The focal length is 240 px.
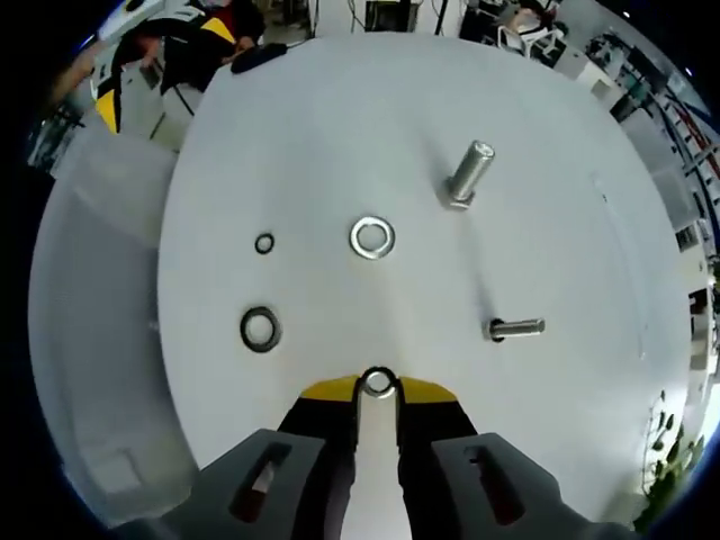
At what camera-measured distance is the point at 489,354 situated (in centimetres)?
15.9

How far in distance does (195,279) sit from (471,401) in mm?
249

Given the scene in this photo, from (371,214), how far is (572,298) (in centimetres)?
21.1

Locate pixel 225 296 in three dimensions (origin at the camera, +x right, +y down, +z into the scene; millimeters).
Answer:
(-115, 17, 168)

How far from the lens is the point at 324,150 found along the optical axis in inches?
8.06

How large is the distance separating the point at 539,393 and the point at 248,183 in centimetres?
32.8

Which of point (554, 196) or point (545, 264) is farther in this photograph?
point (554, 196)

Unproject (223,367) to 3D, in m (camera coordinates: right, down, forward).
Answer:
(-0.114, 0.073, 0.154)

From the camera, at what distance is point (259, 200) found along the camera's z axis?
0.19m

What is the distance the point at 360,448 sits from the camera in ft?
0.46

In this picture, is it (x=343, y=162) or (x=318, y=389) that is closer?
(x=318, y=389)

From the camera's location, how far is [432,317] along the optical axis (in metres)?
0.17

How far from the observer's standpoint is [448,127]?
0.22 metres

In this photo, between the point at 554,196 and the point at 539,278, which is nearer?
the point at 539,278

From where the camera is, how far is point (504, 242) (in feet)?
0.60

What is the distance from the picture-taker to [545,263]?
0.588 ft

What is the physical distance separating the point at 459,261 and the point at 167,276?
267mm

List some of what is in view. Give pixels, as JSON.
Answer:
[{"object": "held washer", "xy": [379, 384]}]
